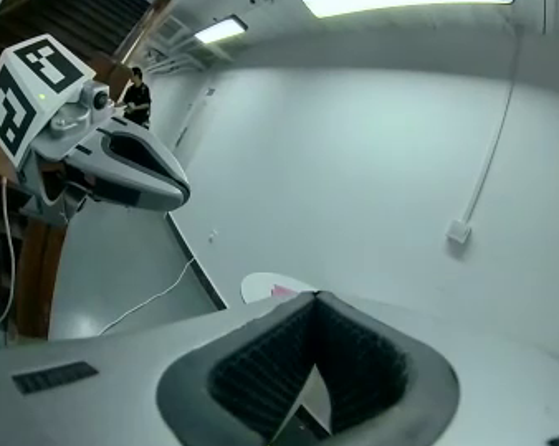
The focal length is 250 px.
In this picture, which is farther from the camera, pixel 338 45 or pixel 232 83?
pixel 232 83

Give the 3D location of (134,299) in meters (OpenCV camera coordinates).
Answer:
(-0.953, 0.528, 1.603)

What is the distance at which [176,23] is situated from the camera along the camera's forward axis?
104.08 inches

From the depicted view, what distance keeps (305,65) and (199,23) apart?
6.366 ft

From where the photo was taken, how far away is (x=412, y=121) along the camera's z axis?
3.779 ft

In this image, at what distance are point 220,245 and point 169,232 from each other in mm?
912

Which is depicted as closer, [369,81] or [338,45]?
[369,81]

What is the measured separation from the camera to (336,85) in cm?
159.0

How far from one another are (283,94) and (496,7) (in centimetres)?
171.7

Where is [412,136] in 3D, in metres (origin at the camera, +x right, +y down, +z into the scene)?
(0.703, -0.445, 1.142)

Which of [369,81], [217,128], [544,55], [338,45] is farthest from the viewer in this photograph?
[217,128]

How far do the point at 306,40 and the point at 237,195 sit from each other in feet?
5.282

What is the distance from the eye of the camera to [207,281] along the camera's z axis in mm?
2130

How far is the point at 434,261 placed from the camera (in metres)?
1.001

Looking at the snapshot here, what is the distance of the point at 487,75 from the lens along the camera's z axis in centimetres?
86.5

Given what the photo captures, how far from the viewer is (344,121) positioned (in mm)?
1479

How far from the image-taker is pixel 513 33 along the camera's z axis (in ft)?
2.437

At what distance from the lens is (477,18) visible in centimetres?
84.1

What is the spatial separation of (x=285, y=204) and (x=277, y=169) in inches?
12.02

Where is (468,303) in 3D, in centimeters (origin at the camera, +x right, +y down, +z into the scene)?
(76.5, 37.5, 87.0)

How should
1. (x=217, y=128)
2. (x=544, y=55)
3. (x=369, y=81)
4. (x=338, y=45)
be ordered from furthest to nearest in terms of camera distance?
(x=217, y=128) → (x=338, y=45) → (x=369, y=81) → (x=544, y=55)

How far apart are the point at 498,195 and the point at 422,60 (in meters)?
0.953

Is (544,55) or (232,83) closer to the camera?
(544,55)
